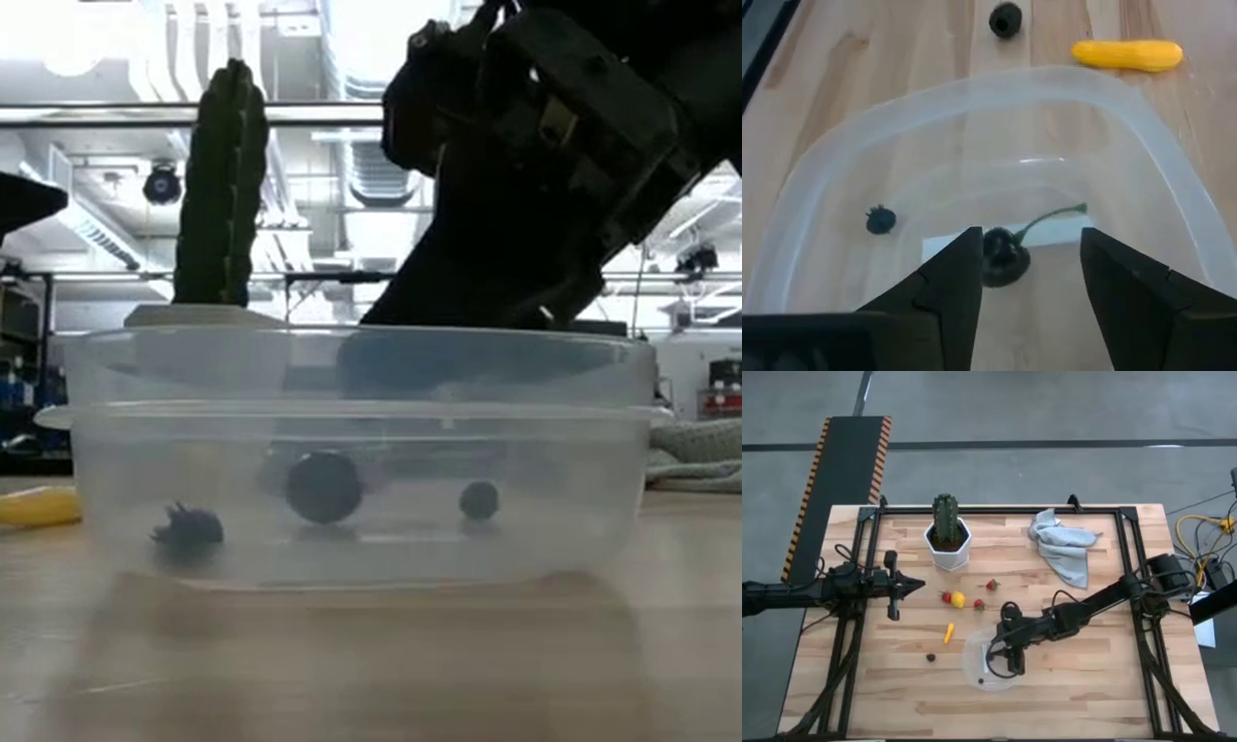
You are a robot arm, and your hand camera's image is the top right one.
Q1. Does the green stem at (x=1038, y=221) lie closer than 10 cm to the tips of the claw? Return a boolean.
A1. True

